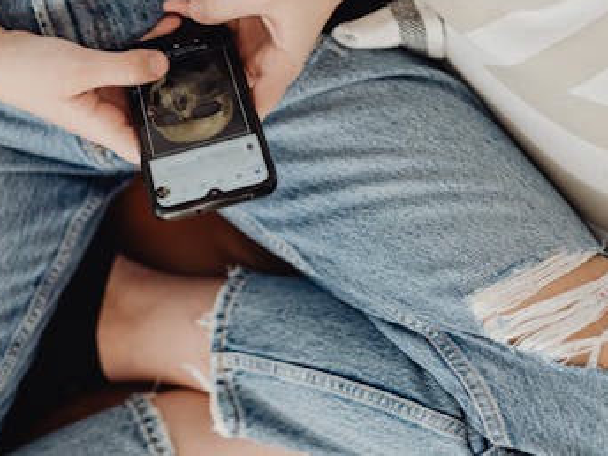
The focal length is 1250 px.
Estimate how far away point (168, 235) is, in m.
1.171
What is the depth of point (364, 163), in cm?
92.7
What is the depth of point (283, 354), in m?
0.947
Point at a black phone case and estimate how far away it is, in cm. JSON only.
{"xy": [244, 94], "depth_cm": 89.2}
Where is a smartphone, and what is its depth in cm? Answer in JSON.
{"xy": [200, 126], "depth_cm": 88.6}
